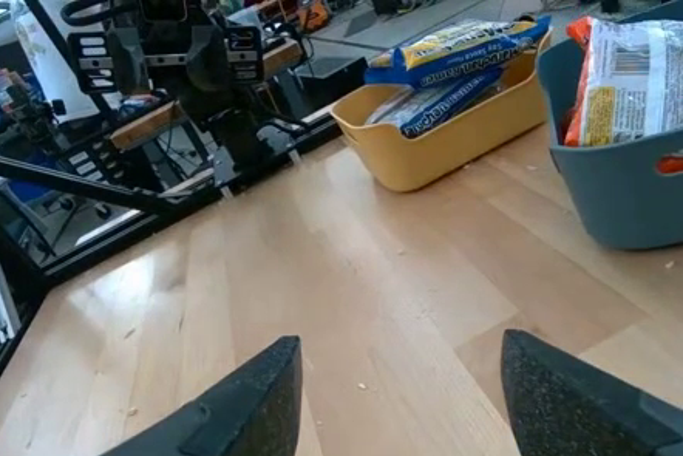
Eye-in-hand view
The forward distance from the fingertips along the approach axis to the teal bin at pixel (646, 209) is 17 centimeters.
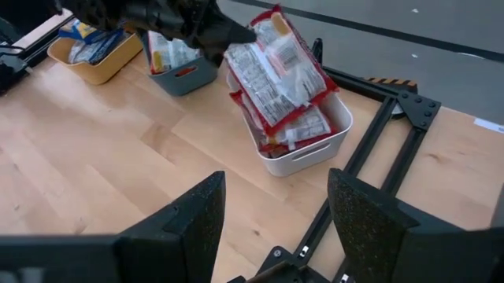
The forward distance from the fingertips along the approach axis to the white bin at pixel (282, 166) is 24 centimeters.
